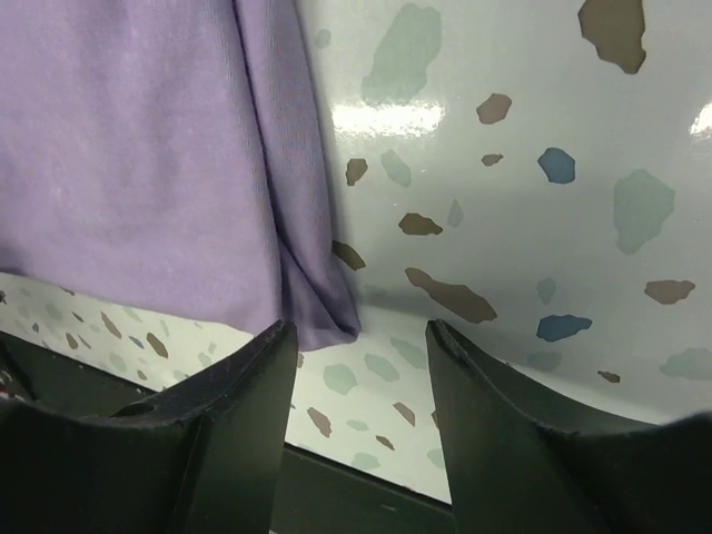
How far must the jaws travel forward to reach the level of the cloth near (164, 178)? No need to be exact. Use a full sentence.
For the fingertips to be even with the cloth near (164, 178), the arm must advance 0.05 metres.
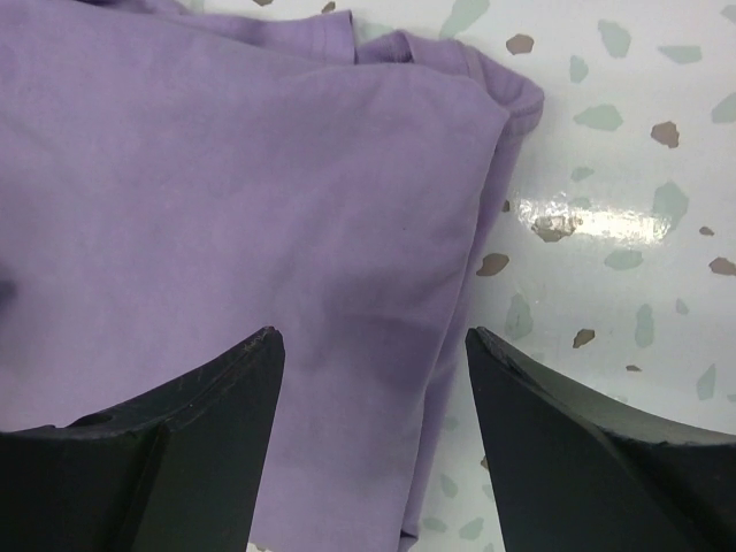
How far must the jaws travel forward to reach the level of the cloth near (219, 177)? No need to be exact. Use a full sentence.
For the fingertips to be even with the cloth near (219, 177), the arm must advance 0.07 metres.
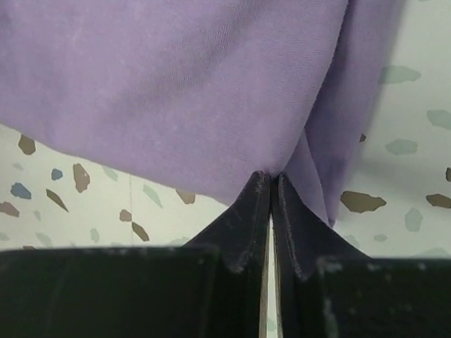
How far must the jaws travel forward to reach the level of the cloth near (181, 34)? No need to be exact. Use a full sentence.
For the fingertips to be even with the cloth near (181, 34), the arm must advance 0.03 metres.
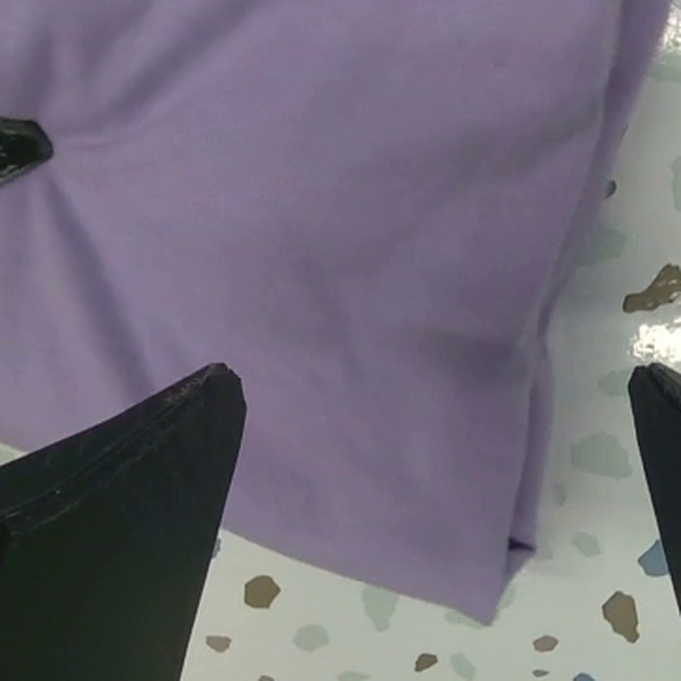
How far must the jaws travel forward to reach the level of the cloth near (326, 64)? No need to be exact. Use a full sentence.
For the fingertips to be even with the cloth near (326, 64), the arm must advance 0.08 metres.
